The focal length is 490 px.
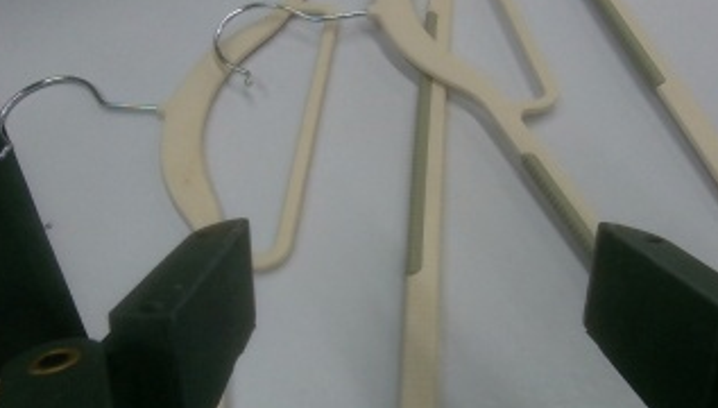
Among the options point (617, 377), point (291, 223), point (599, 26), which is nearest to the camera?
point (617, 377)

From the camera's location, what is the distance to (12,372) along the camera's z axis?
0.06 meters

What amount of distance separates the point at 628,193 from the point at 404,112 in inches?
4.03

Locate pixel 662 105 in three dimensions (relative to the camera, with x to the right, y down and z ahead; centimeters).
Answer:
(14.0, -4.6, 22.3)

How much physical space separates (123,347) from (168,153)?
170 mm

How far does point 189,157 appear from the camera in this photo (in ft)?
0.72

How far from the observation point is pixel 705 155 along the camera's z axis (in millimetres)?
204

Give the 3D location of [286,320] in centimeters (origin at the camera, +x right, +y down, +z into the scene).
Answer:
(-2.6, 4.3, 18.0)

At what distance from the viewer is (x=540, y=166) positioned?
0.673 ft

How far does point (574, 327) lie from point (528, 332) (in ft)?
0.05

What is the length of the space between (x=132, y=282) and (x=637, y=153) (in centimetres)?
21.5

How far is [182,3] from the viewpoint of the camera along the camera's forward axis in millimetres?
280

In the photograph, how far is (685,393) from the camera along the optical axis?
0.07m

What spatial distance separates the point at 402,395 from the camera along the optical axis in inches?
6.38

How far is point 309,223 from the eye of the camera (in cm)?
20.1

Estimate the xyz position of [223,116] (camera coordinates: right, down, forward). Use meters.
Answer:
(-0.064, -0.041, 0.234)

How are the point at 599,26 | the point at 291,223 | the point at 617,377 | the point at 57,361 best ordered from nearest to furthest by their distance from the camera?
the point at 57,361 → the point at 617,377 → the point at 291,223 → the point at 599,26

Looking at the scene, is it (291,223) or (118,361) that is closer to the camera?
(118,361)

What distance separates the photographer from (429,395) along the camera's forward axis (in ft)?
0.53

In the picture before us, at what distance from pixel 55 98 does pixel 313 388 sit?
7.62 inches

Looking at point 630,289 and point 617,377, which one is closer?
point 630,289

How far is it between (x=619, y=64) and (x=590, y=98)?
1.14 inches
